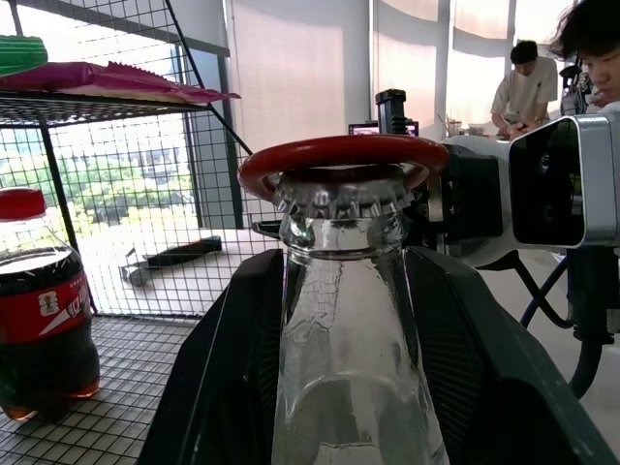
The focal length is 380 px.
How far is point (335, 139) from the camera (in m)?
0.074
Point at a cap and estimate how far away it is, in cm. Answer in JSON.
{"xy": [20, 202], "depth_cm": 23.2}
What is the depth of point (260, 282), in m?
0.083
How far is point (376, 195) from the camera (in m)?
0.083
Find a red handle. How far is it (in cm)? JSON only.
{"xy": [341, 150], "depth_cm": 7.5}
